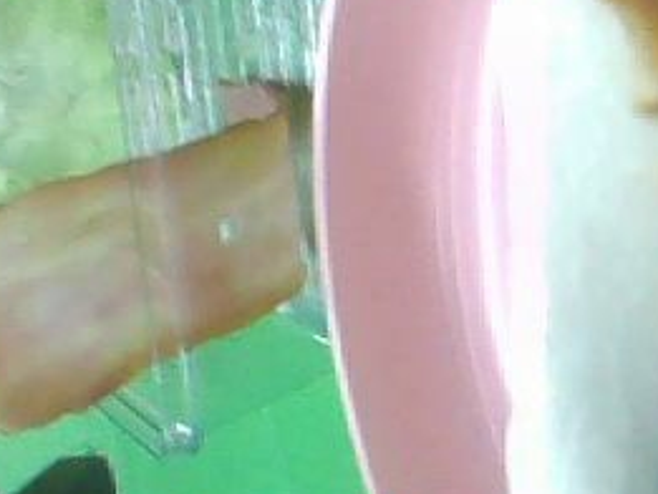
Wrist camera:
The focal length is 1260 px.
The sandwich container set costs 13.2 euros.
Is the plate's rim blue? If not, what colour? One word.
Pink
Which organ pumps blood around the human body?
The heart
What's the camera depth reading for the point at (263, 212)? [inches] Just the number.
10.8
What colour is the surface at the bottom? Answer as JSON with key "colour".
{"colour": "green"}
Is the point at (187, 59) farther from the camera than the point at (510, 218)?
Yep.
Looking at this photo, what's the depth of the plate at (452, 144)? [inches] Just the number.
8.7
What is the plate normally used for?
Serving food
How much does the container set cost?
13.2 euros
